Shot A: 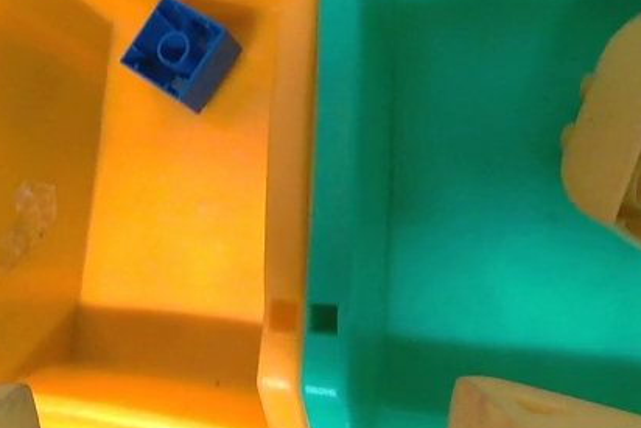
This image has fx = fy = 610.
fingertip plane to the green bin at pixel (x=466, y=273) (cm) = 10
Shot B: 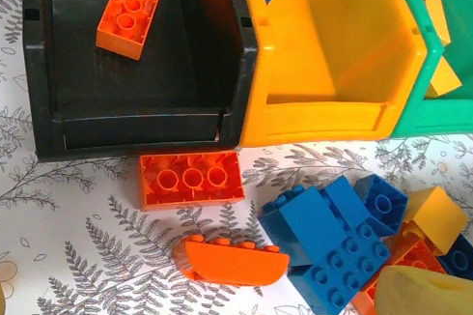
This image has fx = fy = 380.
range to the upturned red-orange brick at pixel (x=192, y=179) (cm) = 24
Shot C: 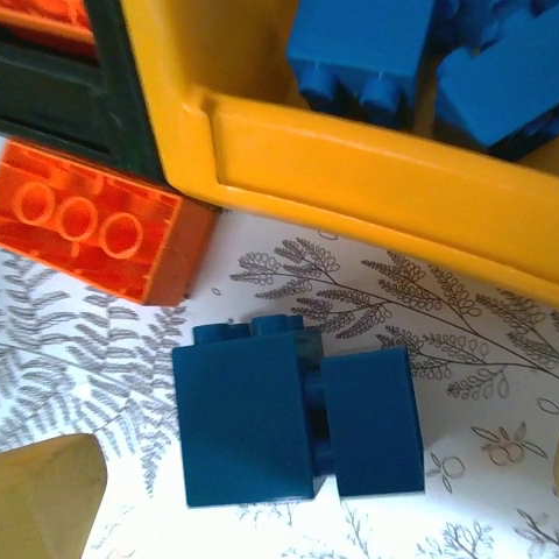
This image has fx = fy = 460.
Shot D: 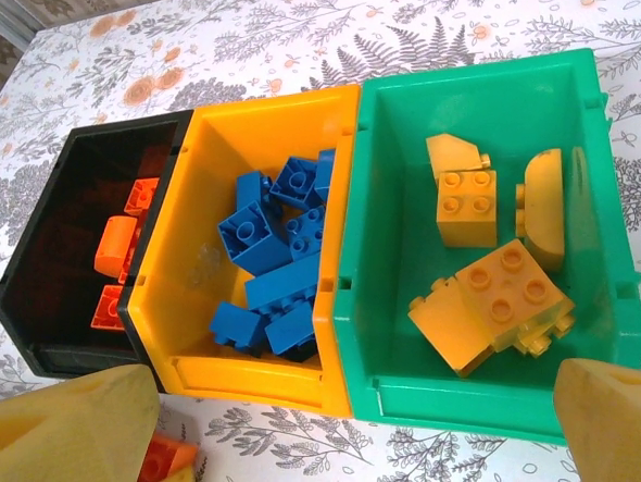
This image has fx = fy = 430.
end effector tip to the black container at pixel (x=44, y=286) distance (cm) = 30
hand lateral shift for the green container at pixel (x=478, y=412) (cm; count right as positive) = 6
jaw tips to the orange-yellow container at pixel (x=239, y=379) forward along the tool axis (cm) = 10
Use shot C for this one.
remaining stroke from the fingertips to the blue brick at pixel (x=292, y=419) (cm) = 1
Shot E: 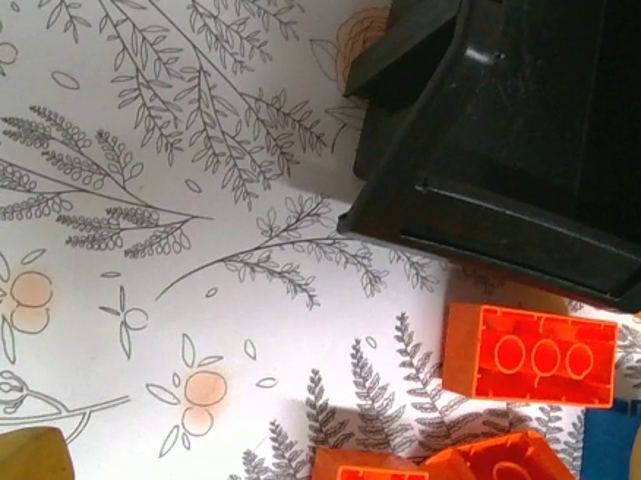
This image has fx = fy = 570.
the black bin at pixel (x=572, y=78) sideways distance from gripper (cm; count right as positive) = 10
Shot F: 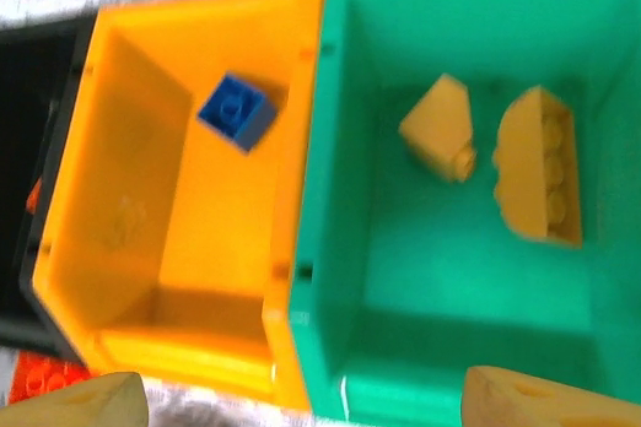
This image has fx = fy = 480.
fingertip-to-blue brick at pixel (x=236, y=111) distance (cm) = 20
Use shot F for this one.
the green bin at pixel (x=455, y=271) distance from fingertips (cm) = 15
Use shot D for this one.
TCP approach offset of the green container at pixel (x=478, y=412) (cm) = 6
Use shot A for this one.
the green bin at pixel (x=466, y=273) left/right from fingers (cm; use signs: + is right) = 7
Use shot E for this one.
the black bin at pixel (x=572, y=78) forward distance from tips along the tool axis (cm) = 18
